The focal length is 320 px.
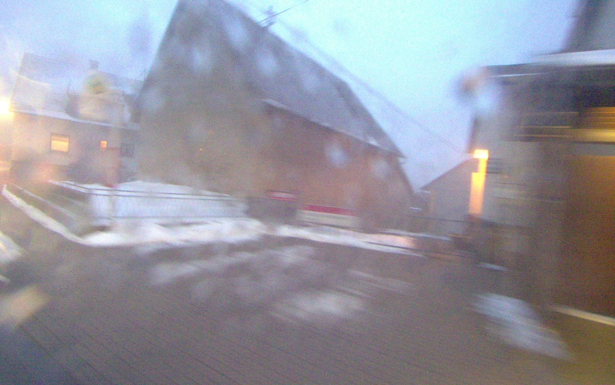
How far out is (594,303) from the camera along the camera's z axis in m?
4.43

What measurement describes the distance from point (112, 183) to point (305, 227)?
16.6 feet

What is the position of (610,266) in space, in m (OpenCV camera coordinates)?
(4.16, 0.87, 4.37)

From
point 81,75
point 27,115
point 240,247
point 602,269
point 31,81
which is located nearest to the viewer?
point 602,269

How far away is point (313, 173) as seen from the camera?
9.44m

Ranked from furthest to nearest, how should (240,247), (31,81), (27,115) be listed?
(31,81) > (27,115) > (240,247)

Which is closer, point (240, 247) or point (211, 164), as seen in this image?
point (240, 247)

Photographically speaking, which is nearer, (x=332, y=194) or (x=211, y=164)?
(x=332, y=194)

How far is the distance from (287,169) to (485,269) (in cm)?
730

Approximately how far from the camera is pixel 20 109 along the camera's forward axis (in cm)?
2142

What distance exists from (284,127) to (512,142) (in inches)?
286

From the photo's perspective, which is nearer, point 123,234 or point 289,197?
point 123,234

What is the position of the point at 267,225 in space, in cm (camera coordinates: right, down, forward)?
(-128, 72, 987)

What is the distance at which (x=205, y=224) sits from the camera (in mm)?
8177

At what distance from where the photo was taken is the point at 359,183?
8980 millimetres

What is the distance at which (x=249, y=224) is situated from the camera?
9.01 meters

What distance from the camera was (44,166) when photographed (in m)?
22.2

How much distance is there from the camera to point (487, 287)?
570 centimetres

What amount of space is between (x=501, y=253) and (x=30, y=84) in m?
30.8

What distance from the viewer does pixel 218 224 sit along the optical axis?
8463mm

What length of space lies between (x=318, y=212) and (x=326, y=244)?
0.92 m

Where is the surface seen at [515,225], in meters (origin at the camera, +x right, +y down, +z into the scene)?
(4.95, 0.57, 7.57)

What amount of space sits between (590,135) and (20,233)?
363 inches
